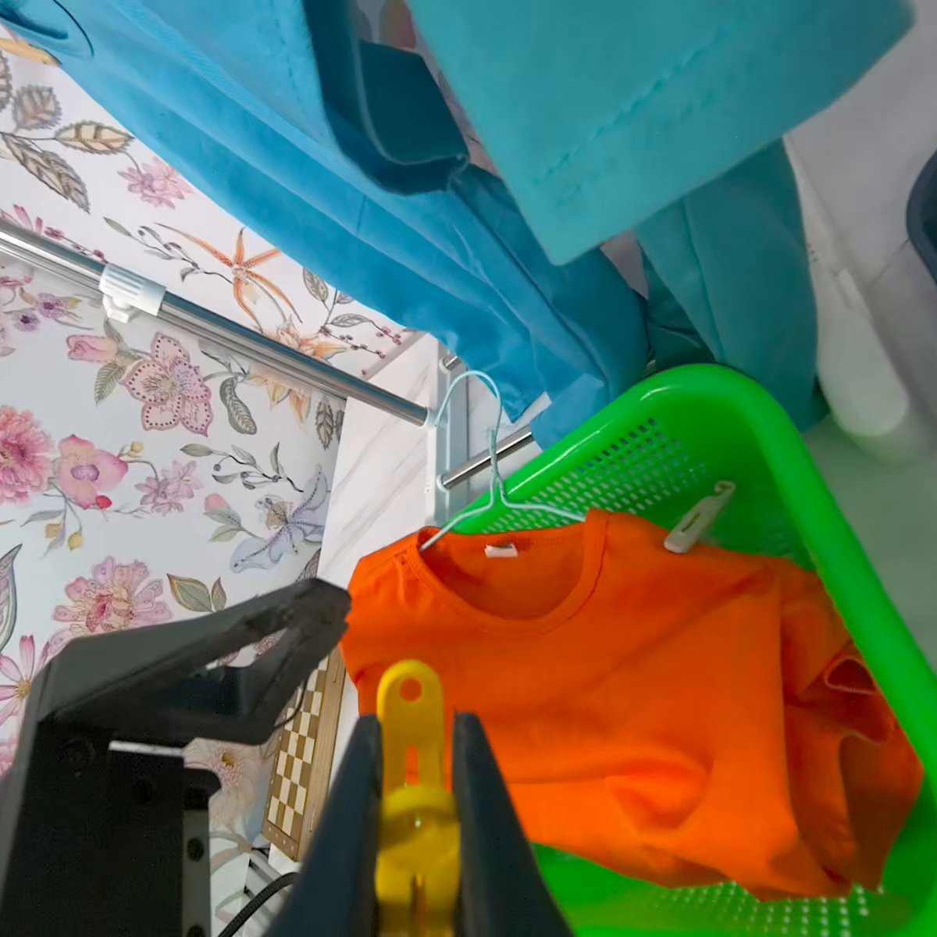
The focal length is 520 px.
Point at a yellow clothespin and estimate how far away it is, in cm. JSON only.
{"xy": [418, 873], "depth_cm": 7.0}
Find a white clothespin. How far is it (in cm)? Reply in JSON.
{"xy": [699, 518], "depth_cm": 31.9}
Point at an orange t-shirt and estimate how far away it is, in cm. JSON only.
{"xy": [704, 753], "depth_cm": 24.6}
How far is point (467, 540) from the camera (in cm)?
43.4
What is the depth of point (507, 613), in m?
0.417
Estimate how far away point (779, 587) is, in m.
0.252
